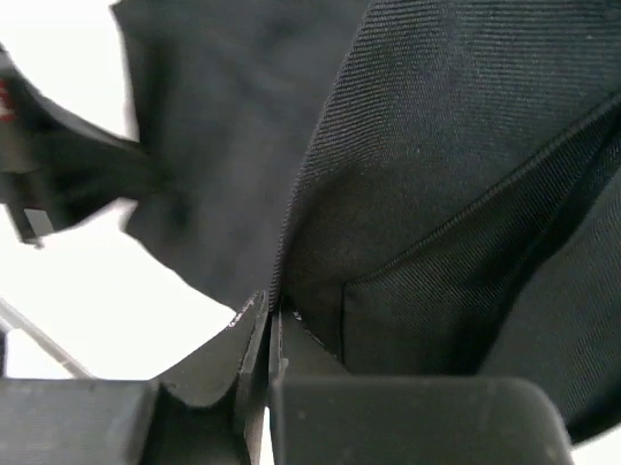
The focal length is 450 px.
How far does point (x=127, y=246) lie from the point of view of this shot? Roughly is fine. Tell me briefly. From the lens, point (x=127, y=246) is about 36 cm away.
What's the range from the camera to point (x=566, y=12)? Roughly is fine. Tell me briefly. Measured from the camera, point (x=566, y=12) is 10 cm away.
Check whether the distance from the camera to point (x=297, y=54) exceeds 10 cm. yes
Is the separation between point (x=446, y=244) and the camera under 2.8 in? no
